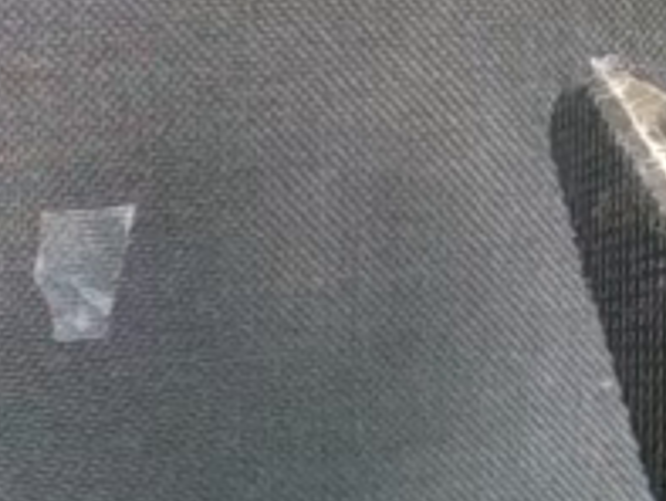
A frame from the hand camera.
**Estimate how far from the lens the point at 370,218 is.**
8.8 inches.

**Distance from camera to the point at 542,472 minus distance to the point at 18,214: what is it?**
2.4 inches.

**I'd like the distance from the camera to the point at 586,323.**
9.9 inches.

